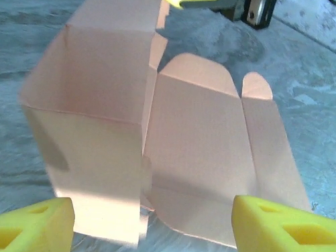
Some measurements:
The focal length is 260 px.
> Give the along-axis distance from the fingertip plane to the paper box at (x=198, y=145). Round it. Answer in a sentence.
The approach-axis offset between the TCP and the paper box at (x=198, y=145) is 13cm.
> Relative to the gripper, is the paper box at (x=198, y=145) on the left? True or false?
false
